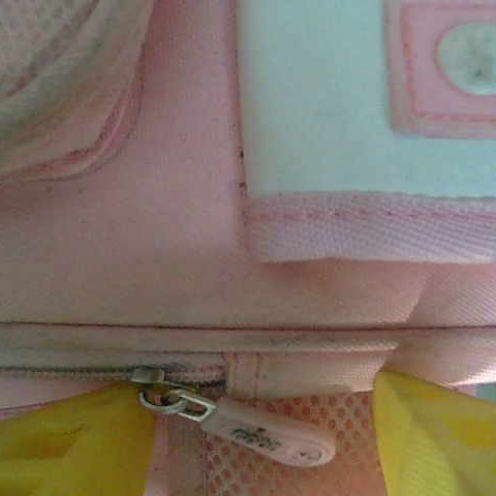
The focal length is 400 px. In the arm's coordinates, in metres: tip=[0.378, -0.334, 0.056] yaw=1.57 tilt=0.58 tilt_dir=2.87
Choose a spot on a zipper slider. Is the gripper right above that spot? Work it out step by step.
Zipper slider: at (167, 397)
Spot straight below the gripper: (263, 395)
Error right in the picture ≈ -0.022 m
Error up in the picture ≈ 0.003 m
Picture right, in the arm's axes = (cos(yaw), sin(yaw)) = (cos(1.57), sin(1.57)) = (0.001, 1.000)
Picture up, in the arm's axes = (-sin(yaw), cos(yaw)) = (-1.000, 0.001)
Move = error right × picture right + error up × picture up = -0.022 × (0.001, 1.000) + 0.003 × (-1.000, 0.001) = (-0.003, -0.022) m
Goal = tip + move = (0.378, -0.334) + (-0.003, -0.022) = (0.375, -0.356) m
Distance to move = √((-0.003)² + (-0.022)²) = 0.022 m
Lined up (within 0.02 m)? 0.022 ≥ 0.02, so no
